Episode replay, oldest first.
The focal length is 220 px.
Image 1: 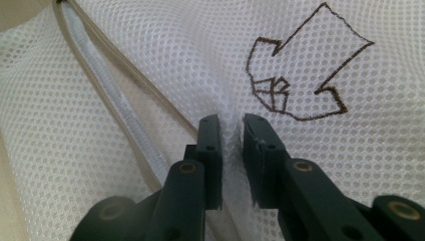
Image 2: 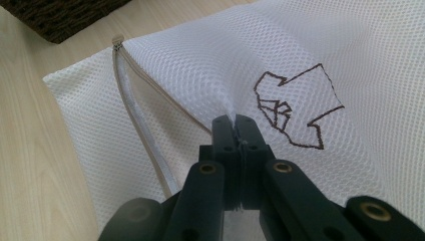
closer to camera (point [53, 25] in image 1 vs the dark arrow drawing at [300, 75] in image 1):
The dark arrow drawing at [300, 75] in image 1
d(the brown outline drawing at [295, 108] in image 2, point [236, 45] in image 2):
8 cm
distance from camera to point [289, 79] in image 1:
11 cm
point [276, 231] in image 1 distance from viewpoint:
8 cm
